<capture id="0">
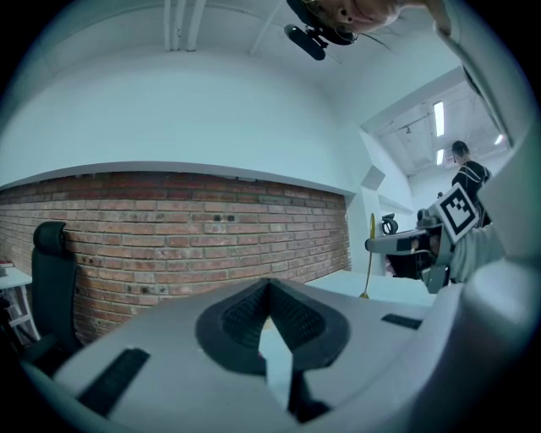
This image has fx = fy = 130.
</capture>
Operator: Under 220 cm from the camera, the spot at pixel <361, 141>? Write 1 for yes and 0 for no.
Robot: 1
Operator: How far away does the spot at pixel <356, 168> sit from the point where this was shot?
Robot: It's roughly 100.8 cm from the lens.
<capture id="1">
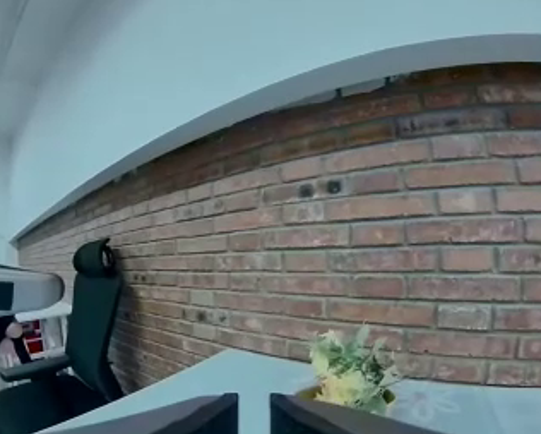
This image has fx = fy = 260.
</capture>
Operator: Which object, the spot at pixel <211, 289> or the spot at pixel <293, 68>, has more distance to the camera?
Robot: Farther: the spot at pixel <211, 289>
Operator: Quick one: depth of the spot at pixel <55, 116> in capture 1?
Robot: 147.6 cm from the camera.
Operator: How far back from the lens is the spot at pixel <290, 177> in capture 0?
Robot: The spot at pixel <290, 177> in capture 0 sits about 72.2 cm away.
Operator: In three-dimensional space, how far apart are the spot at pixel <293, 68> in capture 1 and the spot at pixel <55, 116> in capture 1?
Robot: I get 184.5 cm.
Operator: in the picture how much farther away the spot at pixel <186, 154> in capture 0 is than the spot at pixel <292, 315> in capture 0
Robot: Estimated 40.2 cm.
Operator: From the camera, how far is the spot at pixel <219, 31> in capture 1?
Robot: It's about 67.5 cm away.
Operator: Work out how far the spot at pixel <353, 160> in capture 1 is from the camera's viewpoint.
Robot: That's 59.6 cm.
